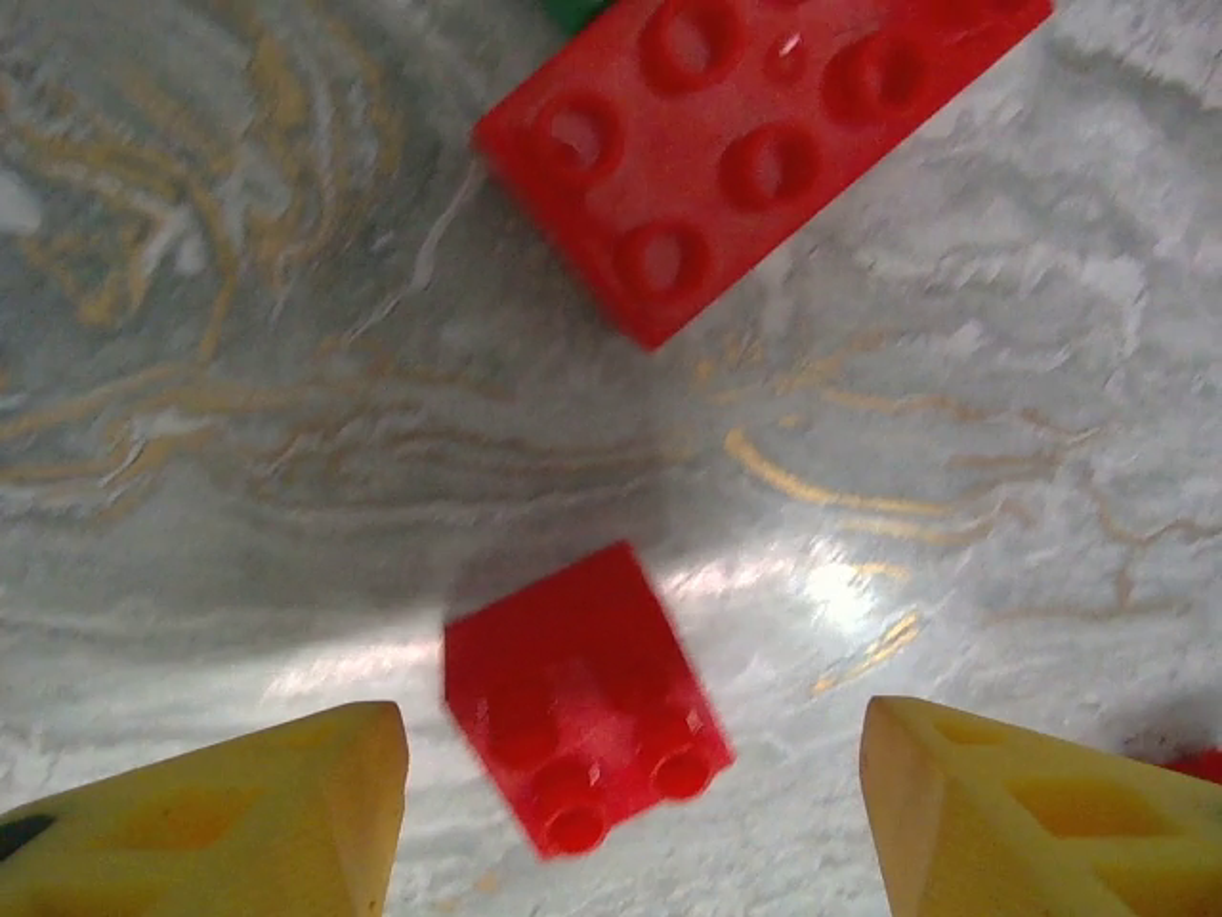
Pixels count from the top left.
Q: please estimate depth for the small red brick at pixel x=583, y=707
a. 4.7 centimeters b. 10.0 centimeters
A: b.
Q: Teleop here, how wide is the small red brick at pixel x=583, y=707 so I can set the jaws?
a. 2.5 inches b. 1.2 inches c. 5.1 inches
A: b.
